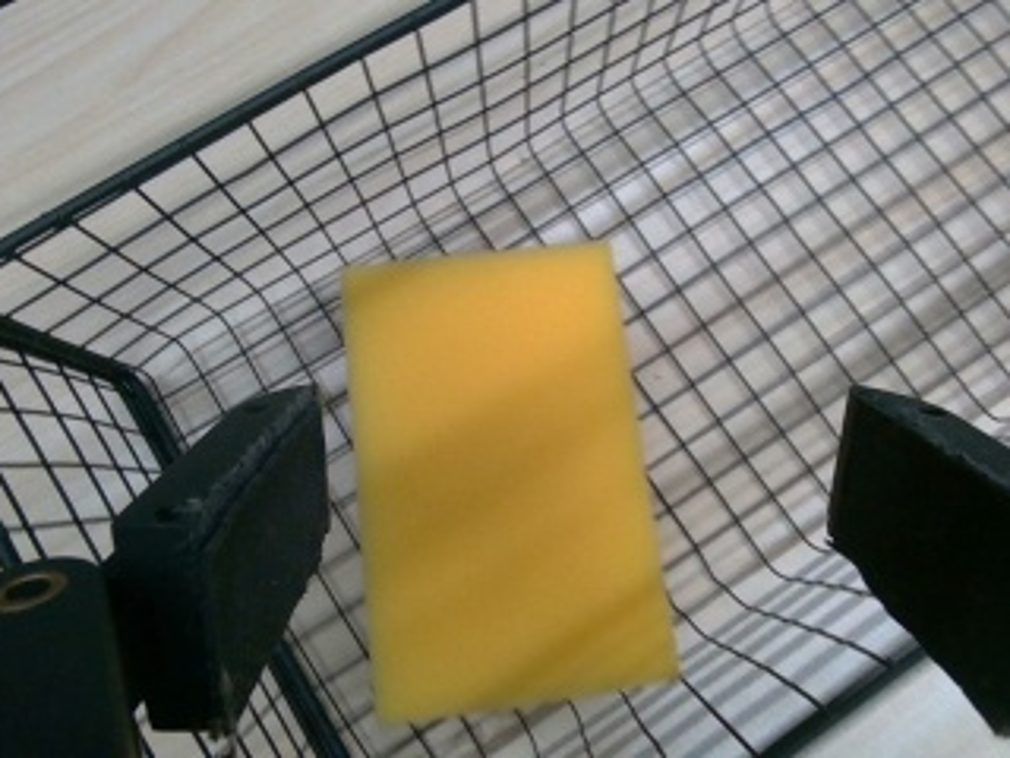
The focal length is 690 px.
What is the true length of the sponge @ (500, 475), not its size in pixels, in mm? I make the sponge @ (500, 475) about 105 mm.
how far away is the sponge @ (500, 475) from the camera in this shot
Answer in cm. 16.0 cm, roughly.
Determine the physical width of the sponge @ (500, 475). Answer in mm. Roughly 66 mm.
